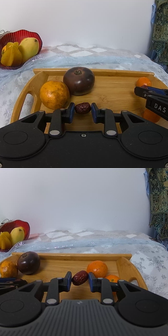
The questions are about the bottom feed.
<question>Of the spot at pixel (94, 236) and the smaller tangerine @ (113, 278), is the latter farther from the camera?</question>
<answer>no</answer>
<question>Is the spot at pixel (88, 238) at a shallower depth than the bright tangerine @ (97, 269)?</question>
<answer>no</answer>
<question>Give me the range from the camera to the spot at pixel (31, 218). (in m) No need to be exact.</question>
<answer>The spot at pixel (31, 218) sits about 0.55m away.</answer>
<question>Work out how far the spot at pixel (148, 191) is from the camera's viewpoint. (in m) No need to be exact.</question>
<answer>That's 0.39m.</answer>
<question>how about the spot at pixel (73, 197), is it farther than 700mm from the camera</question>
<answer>no</answer>
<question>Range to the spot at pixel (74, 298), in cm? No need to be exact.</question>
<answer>Somewhere near 16cm.</answer>
